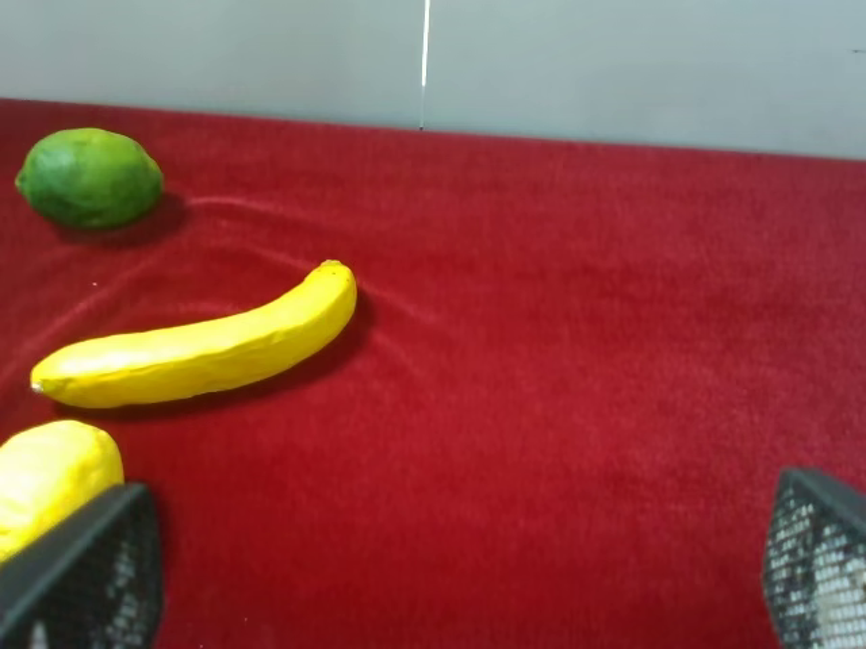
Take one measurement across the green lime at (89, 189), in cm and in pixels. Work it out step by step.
True size ≈ 6.4 cm
Opposite edges: (89, 129), (89, 229)
Size in pixels = 229 - 129 = 100 px
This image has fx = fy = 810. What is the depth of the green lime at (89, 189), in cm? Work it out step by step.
Depth = focal length * true size / size in pixels = 810 * 6.4 / 100 = 51.8 cm
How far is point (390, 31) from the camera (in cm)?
63.5
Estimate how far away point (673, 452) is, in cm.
45.4
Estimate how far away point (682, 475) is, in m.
0.444
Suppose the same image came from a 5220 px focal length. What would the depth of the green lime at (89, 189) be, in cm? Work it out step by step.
Depth = focal length * true size / size in pixels = 5220 * 6.4 / 100 = 334.1 cm
